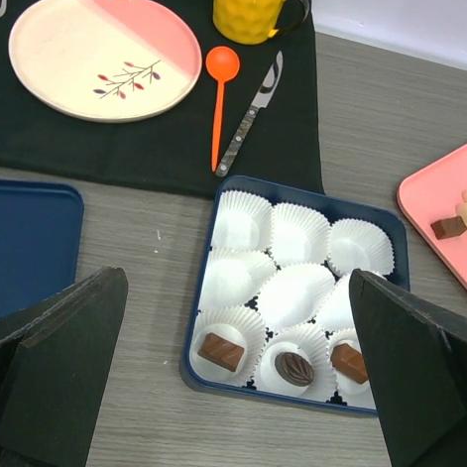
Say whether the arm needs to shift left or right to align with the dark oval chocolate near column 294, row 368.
Right, judging by the image.
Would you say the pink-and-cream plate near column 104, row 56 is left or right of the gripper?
Left.
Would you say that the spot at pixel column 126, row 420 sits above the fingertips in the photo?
No.
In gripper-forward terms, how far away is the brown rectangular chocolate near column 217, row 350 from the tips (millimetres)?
49 millimetres or so.
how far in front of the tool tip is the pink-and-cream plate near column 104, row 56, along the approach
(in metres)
Roughly 0.356 metres ahead of the tips.
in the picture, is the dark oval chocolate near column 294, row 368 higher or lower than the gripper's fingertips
In the picture, the dark oval chocolate near column 294, row 368 appears lower than the gripper's fingertips.
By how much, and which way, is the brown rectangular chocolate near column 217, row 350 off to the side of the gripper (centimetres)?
Roughly 1.9 centimetres to the left.
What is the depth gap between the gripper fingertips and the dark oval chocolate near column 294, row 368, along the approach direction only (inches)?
1.6 inches.
